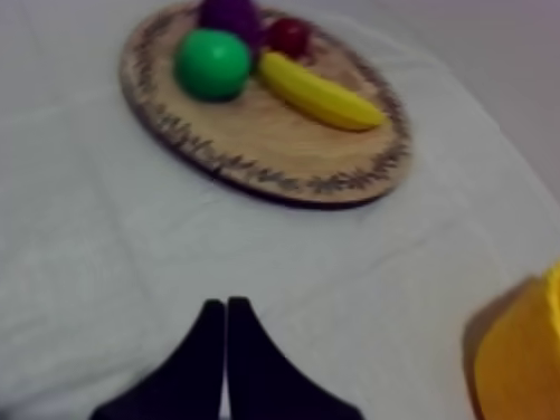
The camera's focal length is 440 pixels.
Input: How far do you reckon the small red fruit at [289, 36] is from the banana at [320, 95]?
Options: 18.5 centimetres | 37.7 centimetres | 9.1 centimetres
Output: 9.1 centimetres
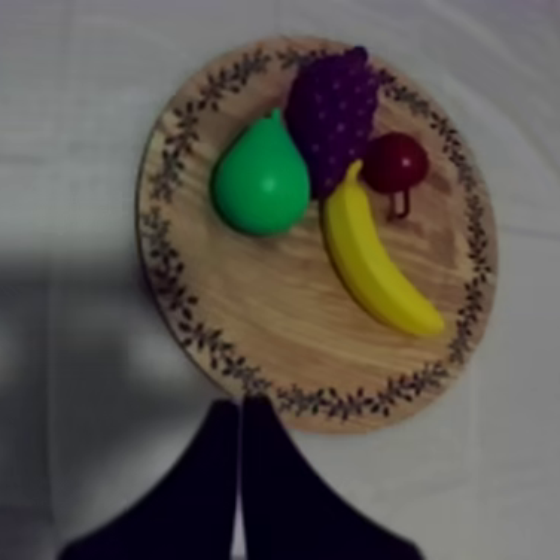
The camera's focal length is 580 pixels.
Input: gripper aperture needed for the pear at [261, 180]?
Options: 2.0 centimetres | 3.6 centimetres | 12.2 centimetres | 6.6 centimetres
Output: 6.6 centimetres
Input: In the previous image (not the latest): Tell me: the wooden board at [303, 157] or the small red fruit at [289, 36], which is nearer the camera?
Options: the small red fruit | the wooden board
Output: the wooden board
